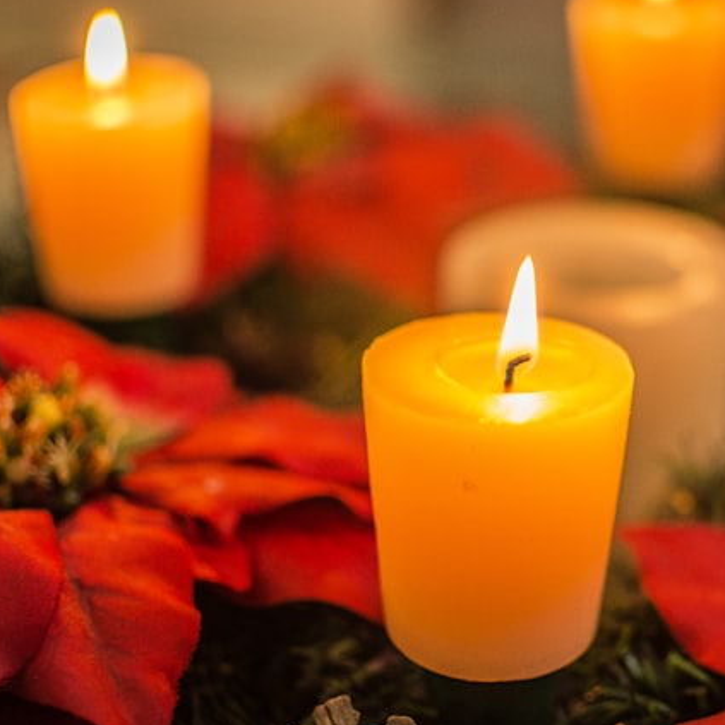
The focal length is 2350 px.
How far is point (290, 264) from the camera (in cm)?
58.3
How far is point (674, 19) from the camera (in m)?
0.571
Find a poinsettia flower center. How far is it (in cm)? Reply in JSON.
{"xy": [43, 443], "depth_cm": 41.5}
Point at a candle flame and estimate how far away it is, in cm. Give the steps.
Location: (520, 328)
Edges: (509, 388), (530, 256)
Size in pixels = √((530 − 509)² + (388 − 256)²) = 134 px
Real size ≈ 2.2 cm
Distance = focal length × real size ÷ size in pixels = 2350 × 2.2 ÷ 134 = 38.6 cm
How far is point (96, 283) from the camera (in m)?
0.511
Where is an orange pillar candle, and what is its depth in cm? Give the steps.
Location: (496, 485)
Edges: (489, 681), (527, 263)
Size in pixels = √((527 − 489)² + (681 − 263)²) = 420 px
Real size ≈ 6.9 cm
Distance = focal length × real size ÷ size in pixels = 2350 × 6.9 ÷ 420 = 38.6 cm
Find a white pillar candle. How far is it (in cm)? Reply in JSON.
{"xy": [636, 307], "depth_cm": 48.4}
